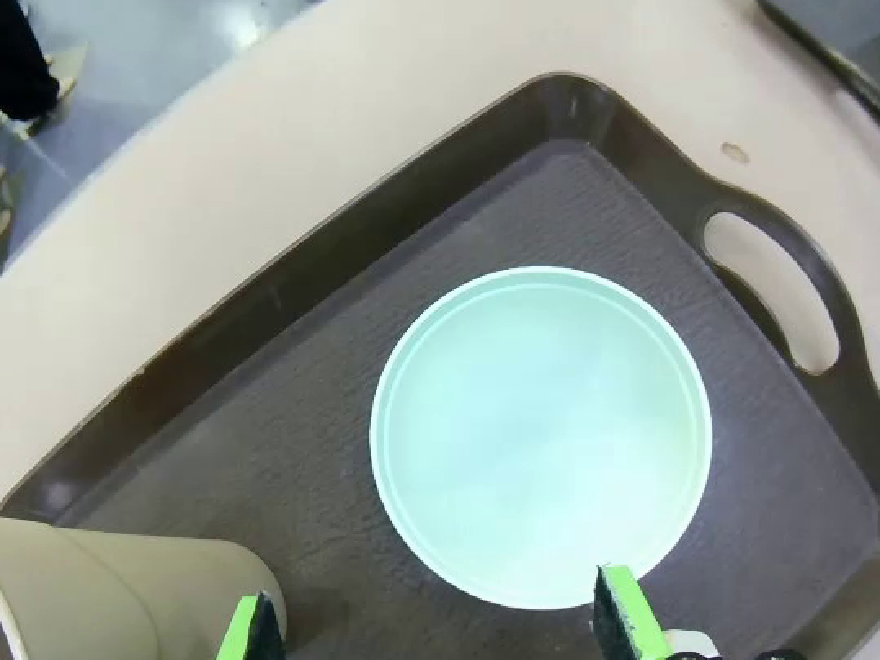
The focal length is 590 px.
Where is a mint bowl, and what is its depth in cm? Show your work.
Location: (542, 437)
Opposite edges: (389, 515), (691, 356)
Size in the image = sqrt((691 - 389)^2 + (515 - 356)^2) = 341 px
Real size: about 11.3 cm
Distance from the camera = focal length * real size / size in the image = 590 * 11.3 / 341 = 19.6 cm
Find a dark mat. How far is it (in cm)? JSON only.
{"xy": [302, 446], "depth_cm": 25.8}
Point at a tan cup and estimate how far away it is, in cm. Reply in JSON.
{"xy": [44, 626], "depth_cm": 9.8}
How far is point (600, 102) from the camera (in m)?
0.250
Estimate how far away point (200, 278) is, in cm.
28.8
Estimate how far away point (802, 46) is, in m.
0.262
